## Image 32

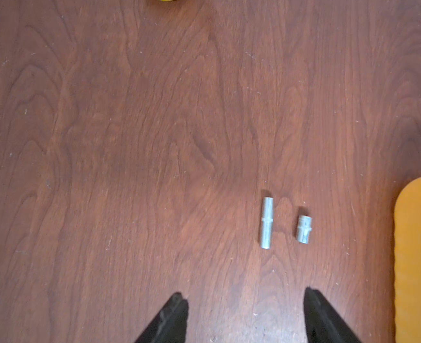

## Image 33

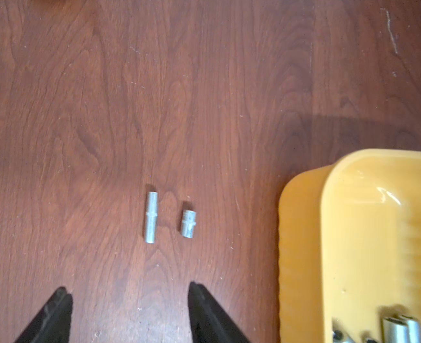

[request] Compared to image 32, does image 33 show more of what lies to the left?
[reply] no
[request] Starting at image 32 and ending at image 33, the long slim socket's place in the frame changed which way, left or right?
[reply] left
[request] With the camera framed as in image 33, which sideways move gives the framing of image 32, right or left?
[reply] left
